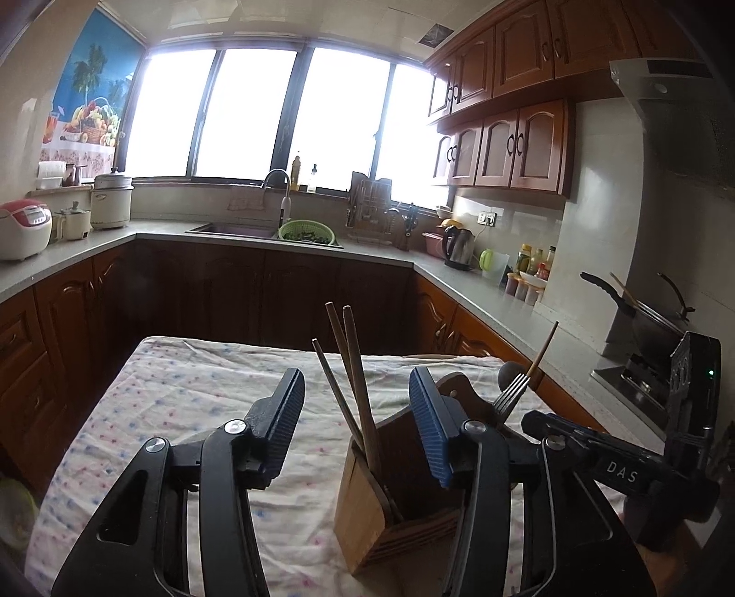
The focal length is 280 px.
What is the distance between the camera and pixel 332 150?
1.830m

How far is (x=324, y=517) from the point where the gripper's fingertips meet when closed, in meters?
0.210

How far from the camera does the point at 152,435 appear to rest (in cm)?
25.8

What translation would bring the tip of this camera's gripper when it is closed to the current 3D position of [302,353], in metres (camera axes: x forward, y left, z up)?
(0.382, 0.093, -0.062)

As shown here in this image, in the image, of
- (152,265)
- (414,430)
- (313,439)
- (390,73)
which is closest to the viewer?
(414,430)

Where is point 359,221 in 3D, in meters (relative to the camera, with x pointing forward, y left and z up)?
(1.660, -0.038, 0.483)

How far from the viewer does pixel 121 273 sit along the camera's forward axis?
39.53 inches

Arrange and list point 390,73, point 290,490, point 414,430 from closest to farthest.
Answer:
1. point 414,430
2. point 290,490
3. point 390,73

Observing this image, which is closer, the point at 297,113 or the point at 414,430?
the point at 414,430

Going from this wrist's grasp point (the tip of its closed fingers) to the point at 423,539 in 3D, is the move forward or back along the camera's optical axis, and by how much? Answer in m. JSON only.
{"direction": "forward", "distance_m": 0.032}

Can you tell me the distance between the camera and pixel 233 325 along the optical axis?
135.7 cm

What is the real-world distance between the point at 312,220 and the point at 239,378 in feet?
4.880

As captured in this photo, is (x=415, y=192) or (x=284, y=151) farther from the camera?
(x=415, y=192)

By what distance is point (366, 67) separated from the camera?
1.621m

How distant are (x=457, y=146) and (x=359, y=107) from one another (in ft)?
2.644

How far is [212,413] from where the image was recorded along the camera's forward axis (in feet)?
1.080

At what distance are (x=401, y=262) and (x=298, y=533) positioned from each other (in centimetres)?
127.6

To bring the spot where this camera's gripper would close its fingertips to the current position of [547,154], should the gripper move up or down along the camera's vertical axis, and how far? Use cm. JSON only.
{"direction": "up", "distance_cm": 61.8}

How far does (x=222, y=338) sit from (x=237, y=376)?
3.558ft

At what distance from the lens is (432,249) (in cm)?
175.6

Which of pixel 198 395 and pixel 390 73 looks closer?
pixel 198 395

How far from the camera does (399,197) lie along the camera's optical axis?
201.0 cm

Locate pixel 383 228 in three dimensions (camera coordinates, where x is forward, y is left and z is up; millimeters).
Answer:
(1698, -185, 449)

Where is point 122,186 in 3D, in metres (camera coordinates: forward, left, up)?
(1.056, 1.252, 0.625)

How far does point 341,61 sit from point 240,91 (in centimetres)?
78.3

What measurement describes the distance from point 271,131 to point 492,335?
1902 mm

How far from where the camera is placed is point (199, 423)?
12.01 inches
